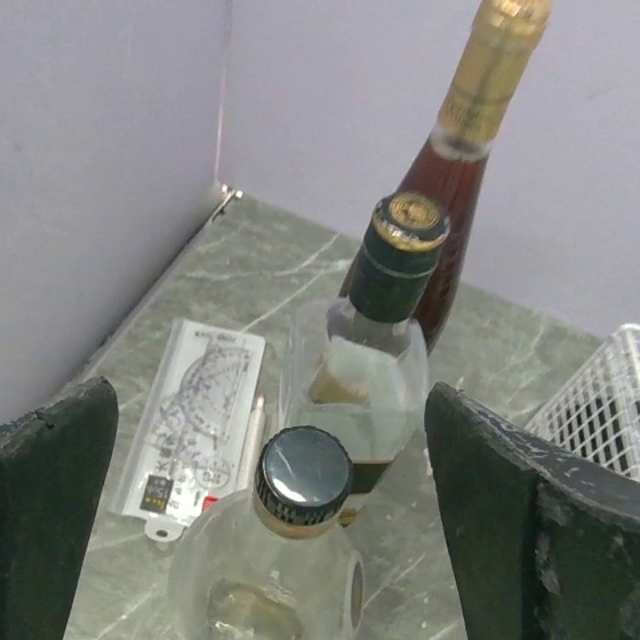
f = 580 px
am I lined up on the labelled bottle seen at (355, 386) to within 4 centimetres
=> no
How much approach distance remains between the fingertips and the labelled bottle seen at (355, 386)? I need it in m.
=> Looks like 0.063 metres.
